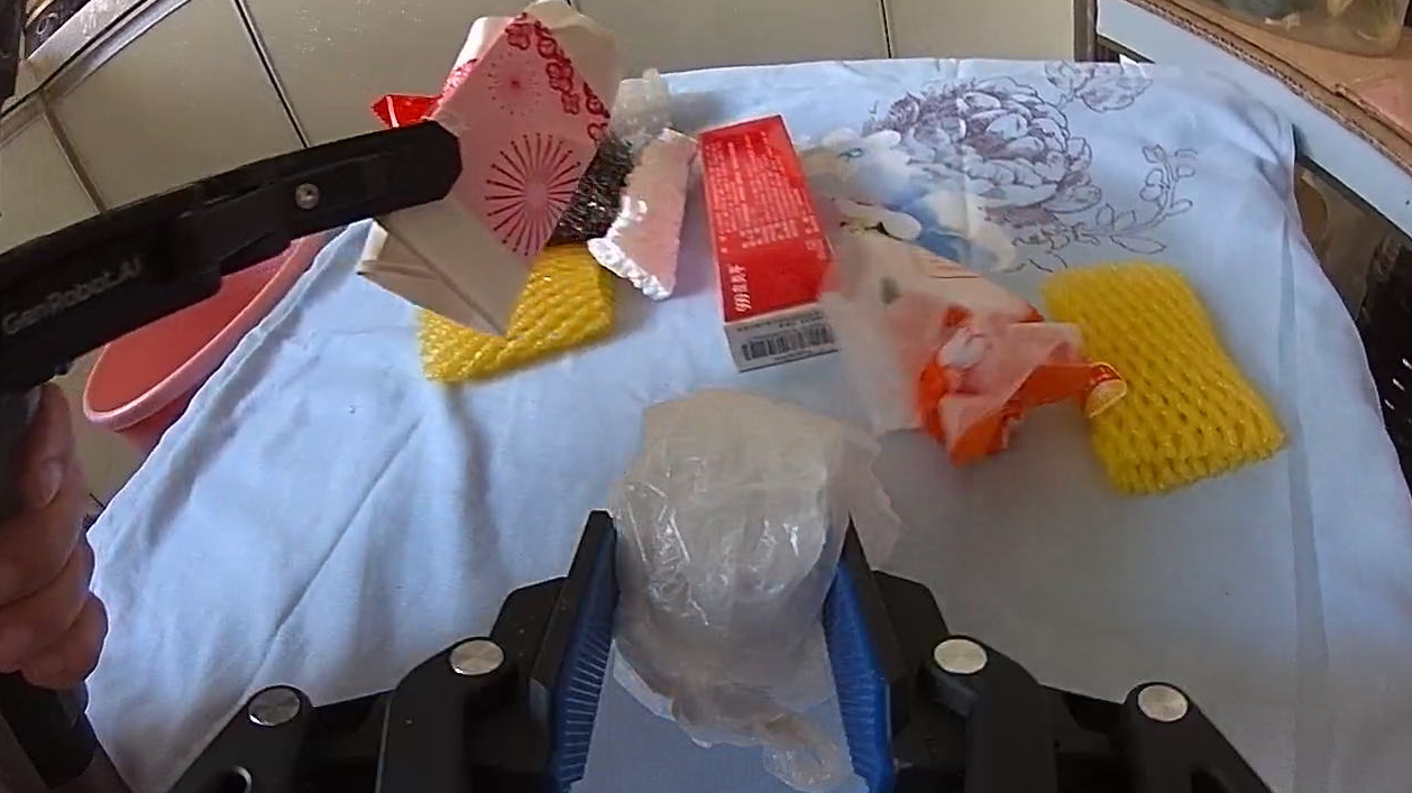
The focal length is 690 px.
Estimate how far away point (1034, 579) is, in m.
0.152
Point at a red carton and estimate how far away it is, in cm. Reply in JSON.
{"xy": [764, 238], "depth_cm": 24.4}
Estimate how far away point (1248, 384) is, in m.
0.162
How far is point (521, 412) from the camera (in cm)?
24.0
